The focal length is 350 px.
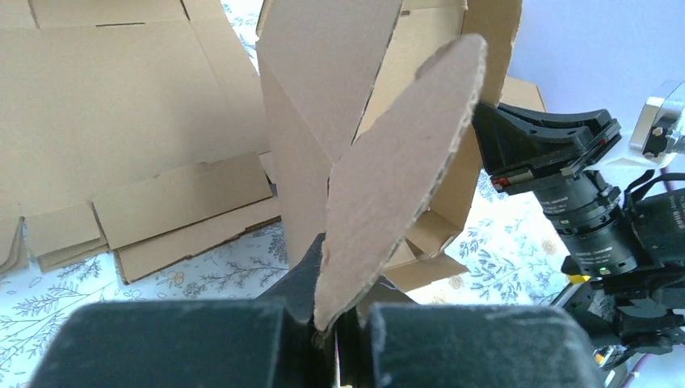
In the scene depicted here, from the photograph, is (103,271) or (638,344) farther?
(638,344)

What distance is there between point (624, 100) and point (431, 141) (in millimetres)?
787

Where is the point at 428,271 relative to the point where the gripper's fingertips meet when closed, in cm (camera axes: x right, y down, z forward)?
(11.0, 7.5, 29.6)

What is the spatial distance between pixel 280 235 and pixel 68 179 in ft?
0.77

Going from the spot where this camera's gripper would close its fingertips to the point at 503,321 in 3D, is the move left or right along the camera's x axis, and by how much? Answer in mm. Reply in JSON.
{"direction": "right", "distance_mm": 17}

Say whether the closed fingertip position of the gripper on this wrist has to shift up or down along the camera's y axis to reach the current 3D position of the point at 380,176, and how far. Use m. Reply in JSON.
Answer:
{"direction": "up", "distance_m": 0.024}

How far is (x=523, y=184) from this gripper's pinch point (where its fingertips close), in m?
0.25

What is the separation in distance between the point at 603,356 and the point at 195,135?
66.9cm

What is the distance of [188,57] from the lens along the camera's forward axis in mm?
486

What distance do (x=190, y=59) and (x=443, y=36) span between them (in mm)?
351

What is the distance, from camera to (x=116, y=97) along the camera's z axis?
1.389 ft

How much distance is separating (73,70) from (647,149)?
0.59m

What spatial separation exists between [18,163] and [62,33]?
193 mm

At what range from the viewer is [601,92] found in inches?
26.27

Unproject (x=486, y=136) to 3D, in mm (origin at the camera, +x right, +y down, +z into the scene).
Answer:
(138, -59, 334)

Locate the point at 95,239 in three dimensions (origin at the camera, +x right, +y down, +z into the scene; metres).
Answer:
(-0.246, 0.041, 0.341)

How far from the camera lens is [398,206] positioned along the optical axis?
0.07 meters

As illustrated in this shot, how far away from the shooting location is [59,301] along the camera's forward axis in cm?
32.9

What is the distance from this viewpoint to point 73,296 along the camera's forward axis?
13.17 inches

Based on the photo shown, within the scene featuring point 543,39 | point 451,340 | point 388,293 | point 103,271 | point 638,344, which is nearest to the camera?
point 451,340

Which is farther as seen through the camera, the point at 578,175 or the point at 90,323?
the point at 578,175

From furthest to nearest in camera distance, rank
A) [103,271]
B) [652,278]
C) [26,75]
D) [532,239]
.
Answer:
[532,239]
[26,75]
[103,271]
[652,278]

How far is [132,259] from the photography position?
33.9cm

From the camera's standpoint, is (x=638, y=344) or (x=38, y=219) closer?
(x=38, y=219)

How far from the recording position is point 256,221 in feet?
1.28

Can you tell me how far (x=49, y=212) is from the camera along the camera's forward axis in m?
0.34

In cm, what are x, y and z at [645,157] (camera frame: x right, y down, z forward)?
(22.3, -3.0, 25.3)
